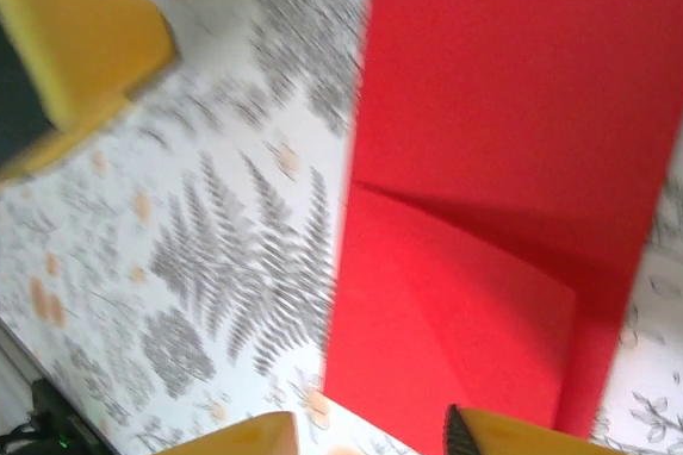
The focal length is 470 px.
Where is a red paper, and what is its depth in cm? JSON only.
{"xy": [521, 147], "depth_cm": 12.7}
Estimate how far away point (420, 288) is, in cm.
15.4
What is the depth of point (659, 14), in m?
0.10
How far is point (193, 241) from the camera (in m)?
0.23
